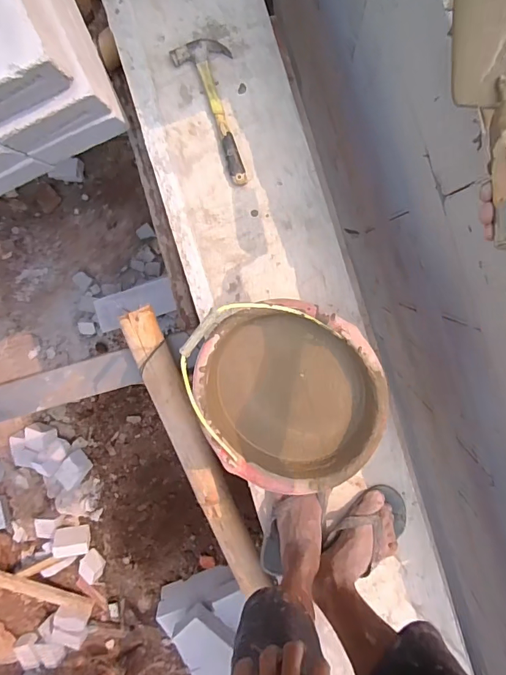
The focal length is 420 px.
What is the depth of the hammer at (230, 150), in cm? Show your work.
Opposite edges: (178, 47), (246, 184)
Real span across the view ≈ 29.1 cm
Apparent span = √((246 - 178)² + (184 - 47)²) = 153 px
Distance from the camera = focal length × real span / apparent span = 420 × 29.1 / 153 = 79.9 cm
